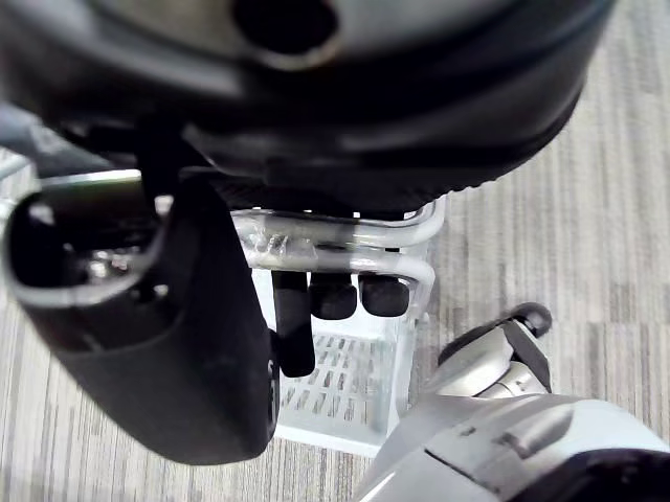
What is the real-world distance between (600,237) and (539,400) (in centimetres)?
58.8

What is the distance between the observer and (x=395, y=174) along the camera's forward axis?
60mm

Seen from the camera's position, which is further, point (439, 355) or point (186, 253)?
point (439, 355)

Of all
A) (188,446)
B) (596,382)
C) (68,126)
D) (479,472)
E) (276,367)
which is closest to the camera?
(68,126)

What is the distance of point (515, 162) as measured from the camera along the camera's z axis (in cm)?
6.5

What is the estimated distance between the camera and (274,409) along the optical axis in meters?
0.111

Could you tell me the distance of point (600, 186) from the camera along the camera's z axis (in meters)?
0.567

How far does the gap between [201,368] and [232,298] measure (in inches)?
0.56

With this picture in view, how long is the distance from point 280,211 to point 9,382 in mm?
1278

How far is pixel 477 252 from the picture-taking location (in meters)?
0.604

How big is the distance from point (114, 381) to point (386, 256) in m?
0.073

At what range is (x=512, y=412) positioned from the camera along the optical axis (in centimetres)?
11.8

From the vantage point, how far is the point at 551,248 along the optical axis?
575mm

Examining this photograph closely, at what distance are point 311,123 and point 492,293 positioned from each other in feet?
2.034

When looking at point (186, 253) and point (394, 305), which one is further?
point (394, 305)

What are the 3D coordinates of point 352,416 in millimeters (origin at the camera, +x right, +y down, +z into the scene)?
(13, 174, 341)

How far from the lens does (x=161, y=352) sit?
0.172 ft

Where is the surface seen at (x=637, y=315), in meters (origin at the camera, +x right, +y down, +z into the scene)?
(0.507, 0.103, 0.532)

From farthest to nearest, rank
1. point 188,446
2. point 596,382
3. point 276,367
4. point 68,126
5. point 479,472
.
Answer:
1. point 596,382
2. point 276,367
3. point 479,472
4. point 188,446
5. point 68,126

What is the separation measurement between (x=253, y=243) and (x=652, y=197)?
73.5cm

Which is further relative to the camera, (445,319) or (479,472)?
(445,319)

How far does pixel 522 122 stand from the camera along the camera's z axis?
0.179ft

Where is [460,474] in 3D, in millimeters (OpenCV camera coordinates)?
(40, 73, 104)
